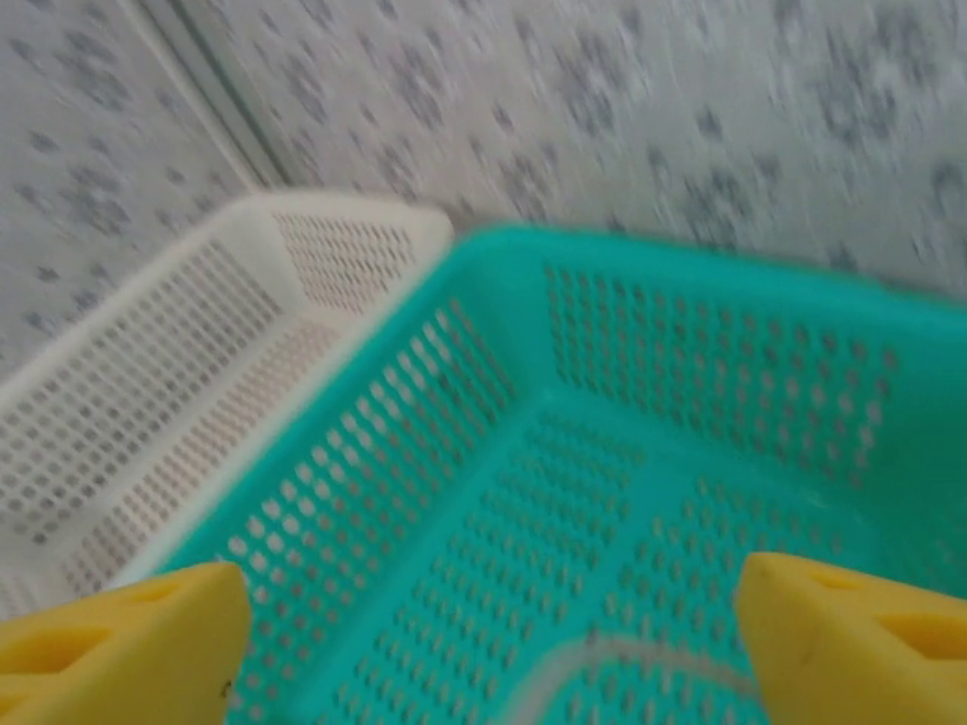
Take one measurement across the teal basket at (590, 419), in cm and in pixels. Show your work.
Actual size ≈ 19.8 cm
Edges: (564, 232), (568, 640)
Size in pixels = sqrt((568 - 564)^2 + (640 - 232)^2) = 408 px
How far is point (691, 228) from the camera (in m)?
0.306
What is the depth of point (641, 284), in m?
0.279
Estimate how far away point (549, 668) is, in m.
0.264
